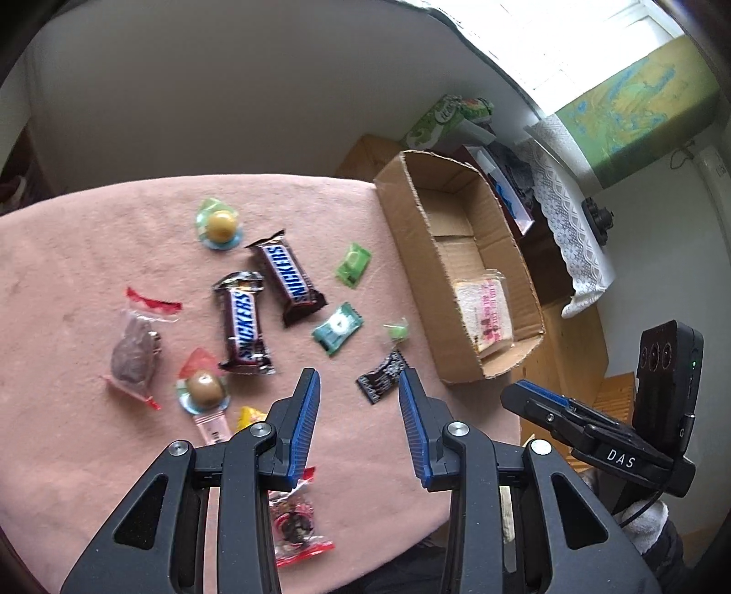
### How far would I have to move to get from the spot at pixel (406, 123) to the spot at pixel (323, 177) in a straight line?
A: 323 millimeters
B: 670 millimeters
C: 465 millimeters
B

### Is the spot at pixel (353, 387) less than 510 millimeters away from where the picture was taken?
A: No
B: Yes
B

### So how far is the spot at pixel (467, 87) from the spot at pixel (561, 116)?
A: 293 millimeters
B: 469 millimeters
B

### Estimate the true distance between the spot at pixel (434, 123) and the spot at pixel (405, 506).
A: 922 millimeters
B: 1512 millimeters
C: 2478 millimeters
A

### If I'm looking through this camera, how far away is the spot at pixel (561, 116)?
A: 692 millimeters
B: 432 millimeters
A

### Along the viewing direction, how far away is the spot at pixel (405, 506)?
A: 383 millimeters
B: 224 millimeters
B

